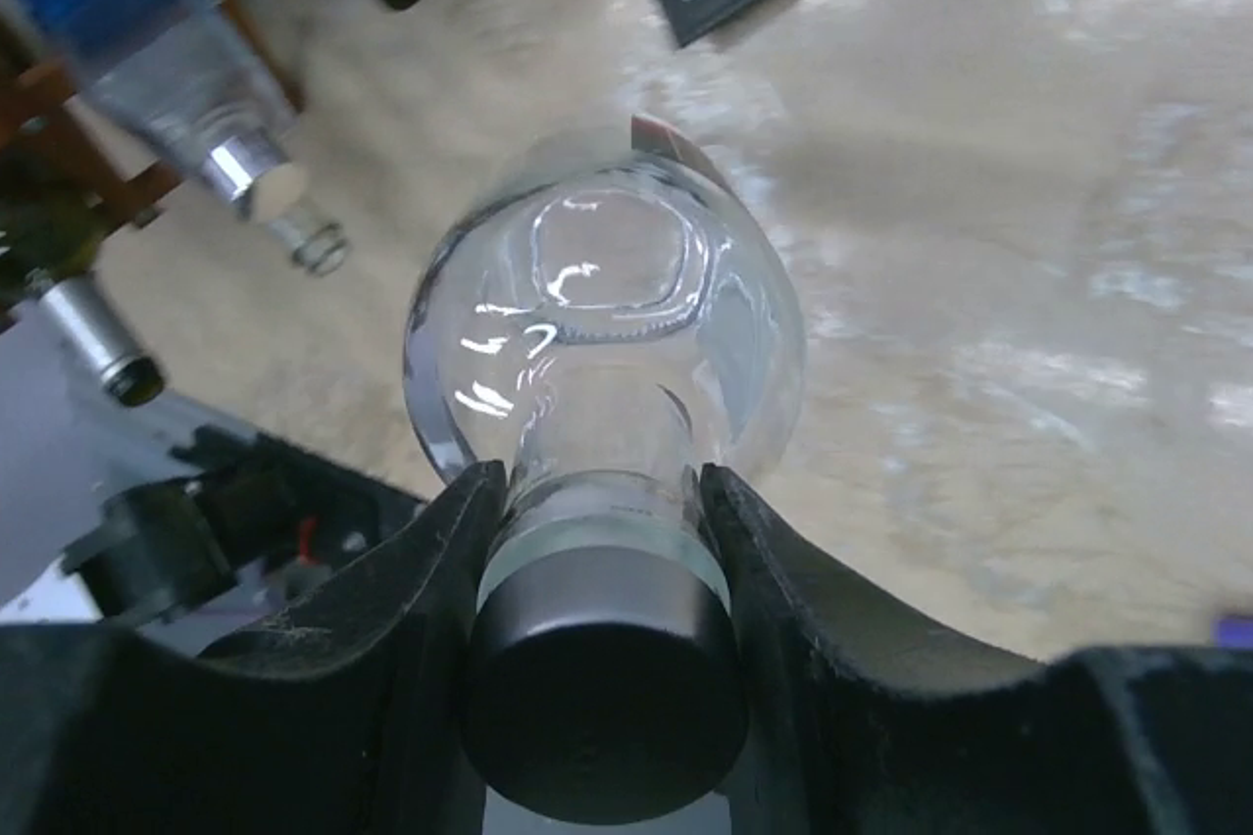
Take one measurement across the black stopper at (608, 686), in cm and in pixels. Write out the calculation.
Real size ≈ 3.0 cm
Edge pixels: (465, 686), (742, 686)
Size in pixels = 742 − 465 = 277 px
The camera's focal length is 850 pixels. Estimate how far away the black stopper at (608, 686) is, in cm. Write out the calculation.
Depth = focal length × real size / size in pixels = 850 × 3.0 / 277 = 9.2 cm
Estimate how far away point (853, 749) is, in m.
0.063
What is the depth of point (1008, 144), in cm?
33.2
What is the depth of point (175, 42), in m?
0.333
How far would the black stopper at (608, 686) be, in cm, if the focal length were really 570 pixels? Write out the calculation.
Depth = focal length × real size / size in pixels = 570 × 3.0 / 277 = 6.2 cm
